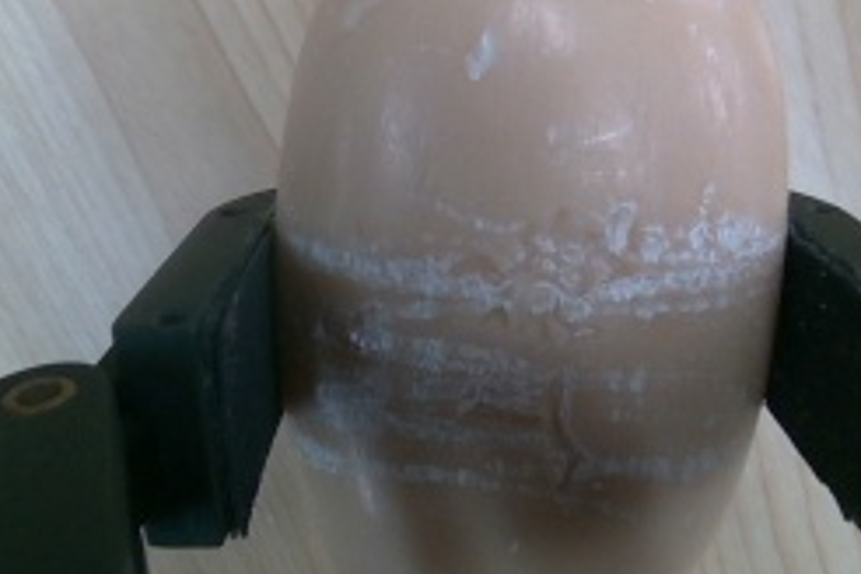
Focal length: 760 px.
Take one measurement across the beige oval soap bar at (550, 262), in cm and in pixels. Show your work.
Physical size: about 5.5 cm
Edges: (278, 262), (778, 262)
Apparent size = 778 - 278 = 500 px
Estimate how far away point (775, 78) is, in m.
0.081
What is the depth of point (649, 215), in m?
0.074
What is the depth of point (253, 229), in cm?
8.6
